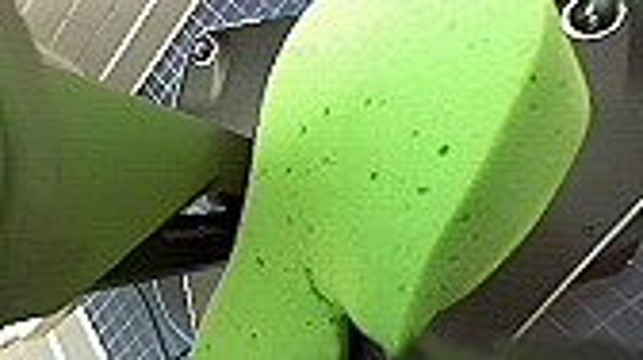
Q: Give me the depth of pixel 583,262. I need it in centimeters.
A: 34 cm
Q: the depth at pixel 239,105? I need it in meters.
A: 0.55 m
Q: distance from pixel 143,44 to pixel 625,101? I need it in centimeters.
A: 111 cm
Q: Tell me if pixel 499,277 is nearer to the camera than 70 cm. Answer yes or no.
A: yes
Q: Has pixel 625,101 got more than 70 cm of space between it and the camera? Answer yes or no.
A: no
